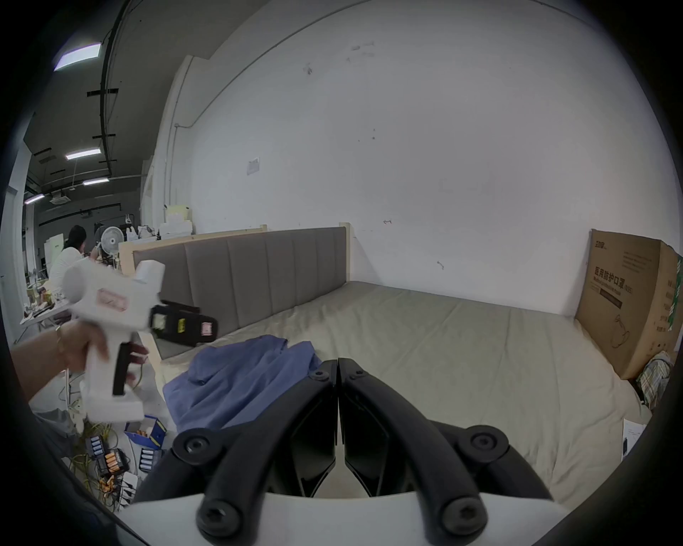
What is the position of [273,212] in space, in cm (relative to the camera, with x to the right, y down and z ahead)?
(-63.2, -57.0, 176.1)

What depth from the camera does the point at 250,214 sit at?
2.002 meters

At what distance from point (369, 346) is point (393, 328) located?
5.93 inches

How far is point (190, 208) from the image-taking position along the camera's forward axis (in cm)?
333.0

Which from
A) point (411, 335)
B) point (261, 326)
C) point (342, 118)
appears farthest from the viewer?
point (342, 118)

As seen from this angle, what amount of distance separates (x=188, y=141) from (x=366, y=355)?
221.51 inches

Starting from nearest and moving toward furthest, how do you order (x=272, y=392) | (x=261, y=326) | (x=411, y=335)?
(x=272, y=392) → (x=411, y=335) → (x=261, y=326)

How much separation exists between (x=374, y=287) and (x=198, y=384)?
1.032m

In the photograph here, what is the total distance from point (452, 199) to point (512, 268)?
49.0 cm

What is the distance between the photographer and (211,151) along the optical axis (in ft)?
8.045

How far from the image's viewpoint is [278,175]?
1.637m

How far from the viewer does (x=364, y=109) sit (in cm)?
106.3

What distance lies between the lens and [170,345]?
18.69 inches

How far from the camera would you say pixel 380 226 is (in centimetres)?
120.8

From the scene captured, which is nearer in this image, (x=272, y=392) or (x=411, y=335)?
(x=272, y=392)

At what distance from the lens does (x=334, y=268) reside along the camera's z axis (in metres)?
1.175

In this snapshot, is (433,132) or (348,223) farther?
(348,223)

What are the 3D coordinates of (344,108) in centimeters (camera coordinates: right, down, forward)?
(1.8, -118.9, 113.9)

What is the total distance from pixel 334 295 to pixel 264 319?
1.348ft

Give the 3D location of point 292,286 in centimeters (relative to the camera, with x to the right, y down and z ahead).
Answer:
(-22.7, 6.0, 91.0)

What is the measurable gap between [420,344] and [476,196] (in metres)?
0.807

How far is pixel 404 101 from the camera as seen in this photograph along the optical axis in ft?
2.962
